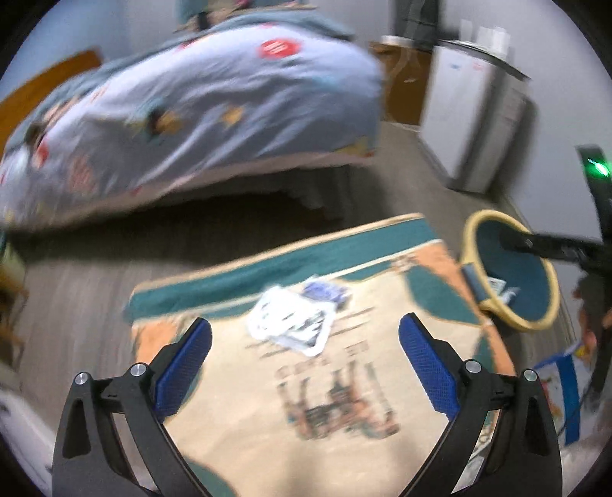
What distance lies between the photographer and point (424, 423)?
19.8 cm

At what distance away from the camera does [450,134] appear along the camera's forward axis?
738 millimetres

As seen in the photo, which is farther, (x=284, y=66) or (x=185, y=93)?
(x=185, y=93)

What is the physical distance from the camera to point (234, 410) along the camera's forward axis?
218 millimetres

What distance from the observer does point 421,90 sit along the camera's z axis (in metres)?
0.992

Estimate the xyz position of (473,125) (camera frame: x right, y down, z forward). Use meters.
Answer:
(0.588, -0.440, 0.595)

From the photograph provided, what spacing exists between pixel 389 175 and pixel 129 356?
105.8 cm

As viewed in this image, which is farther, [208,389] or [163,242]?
[163,242]

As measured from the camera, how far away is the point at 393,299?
0.996ft

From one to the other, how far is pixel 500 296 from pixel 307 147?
535 mm

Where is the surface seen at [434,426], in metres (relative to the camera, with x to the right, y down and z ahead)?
(0.156, 0.213, 0.193)

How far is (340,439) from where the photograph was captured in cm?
19.7

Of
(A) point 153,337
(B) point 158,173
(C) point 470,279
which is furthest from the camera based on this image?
(B) point 158,173

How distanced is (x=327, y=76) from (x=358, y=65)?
76 millimetres

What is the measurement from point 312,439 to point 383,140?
1199mm

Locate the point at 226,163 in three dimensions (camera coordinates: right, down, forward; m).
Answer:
(-0.155, -0.166, 0.425)

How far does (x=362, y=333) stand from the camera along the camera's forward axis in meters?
0.278

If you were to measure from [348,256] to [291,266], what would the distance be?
0.278 feet

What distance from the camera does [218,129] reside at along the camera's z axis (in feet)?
1.287

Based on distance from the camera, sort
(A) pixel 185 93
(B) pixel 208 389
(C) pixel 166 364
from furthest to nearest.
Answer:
(A) pixel 185 93, (B) pixel 208 389, (C) pixel 166 364

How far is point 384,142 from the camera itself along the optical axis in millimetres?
1041

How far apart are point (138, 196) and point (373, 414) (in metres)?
0.649
